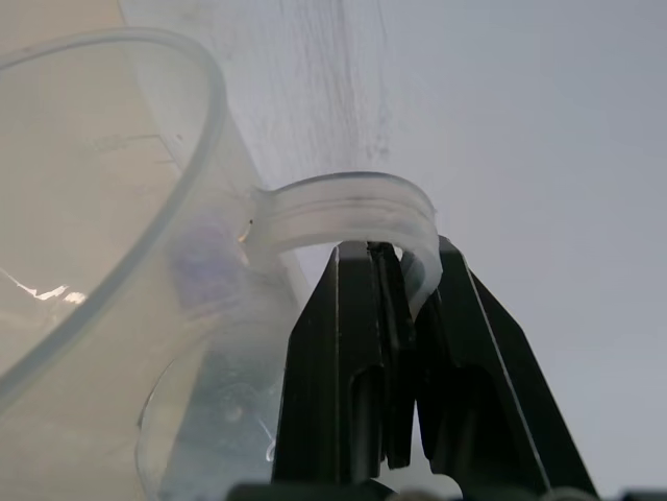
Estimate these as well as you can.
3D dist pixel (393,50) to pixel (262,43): 14.5 cm
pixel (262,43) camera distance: 45.1 cm
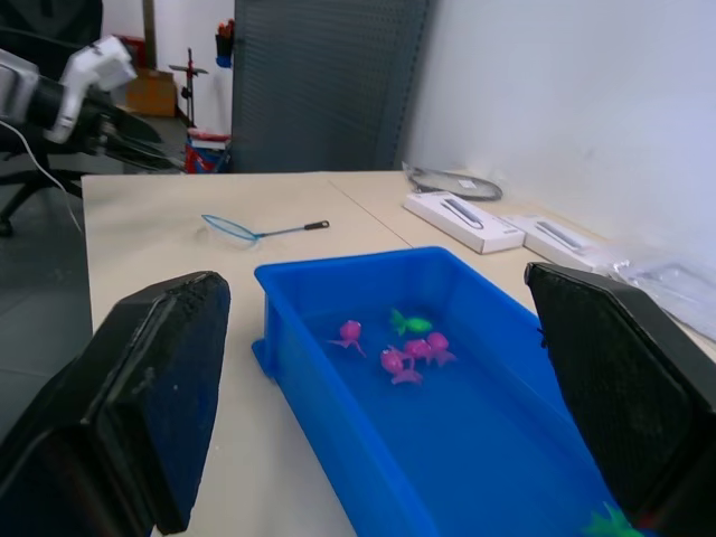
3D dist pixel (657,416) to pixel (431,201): 74.3 cm
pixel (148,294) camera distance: 7.5 cm
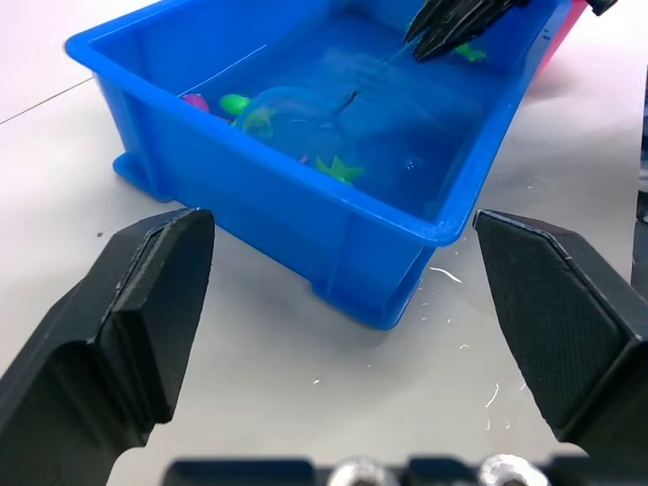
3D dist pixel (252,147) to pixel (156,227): 8.3 cm
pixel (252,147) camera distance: 15.0 cm
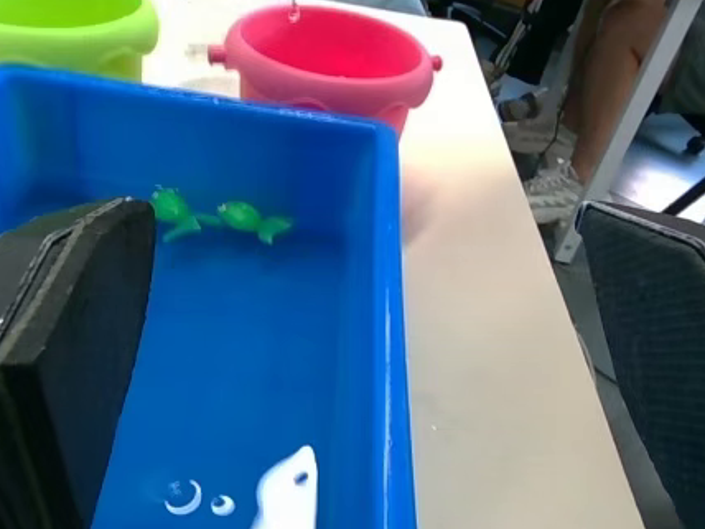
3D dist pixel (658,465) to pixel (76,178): 32.3 cm
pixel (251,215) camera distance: 34.2 cm
